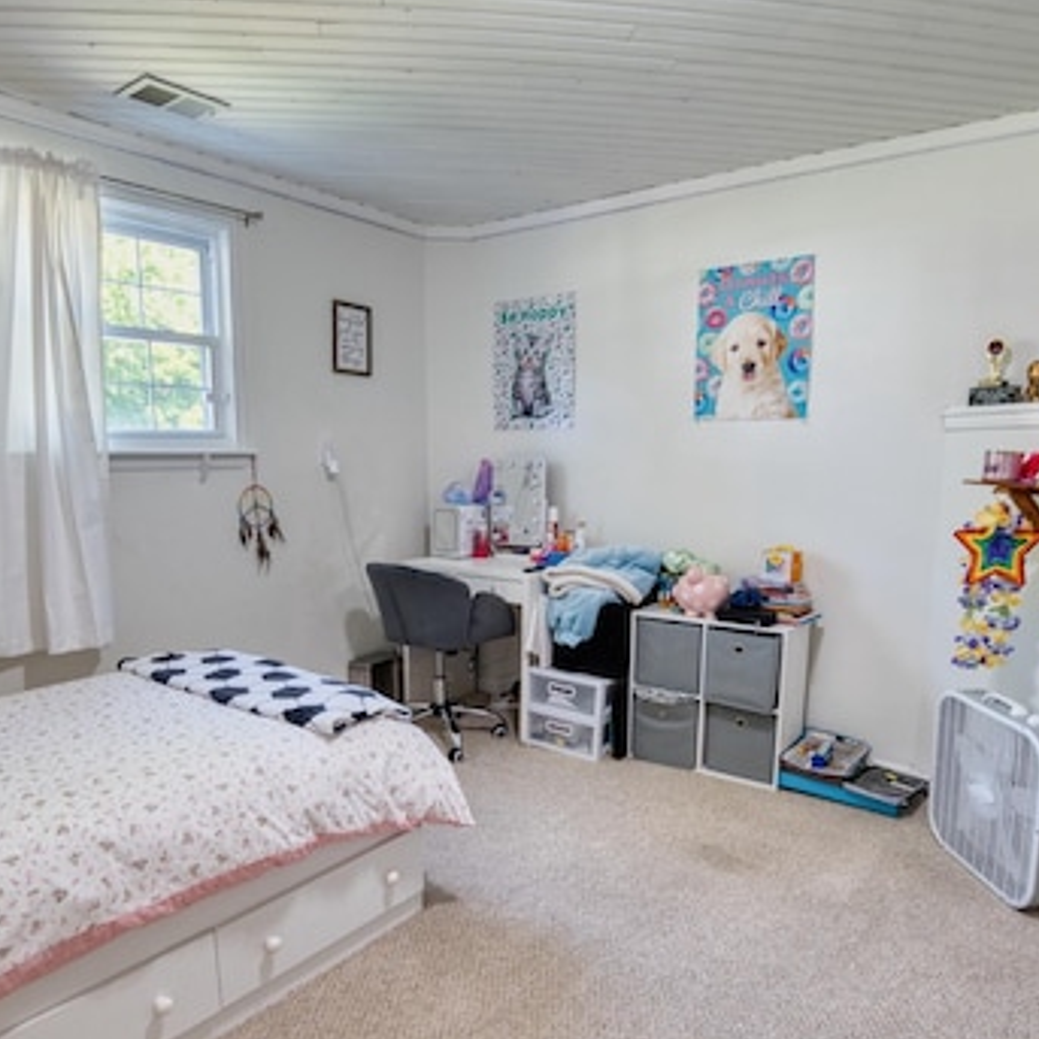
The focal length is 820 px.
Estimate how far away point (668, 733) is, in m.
3.375
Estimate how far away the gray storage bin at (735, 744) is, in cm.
320.9
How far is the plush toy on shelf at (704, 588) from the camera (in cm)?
324.0
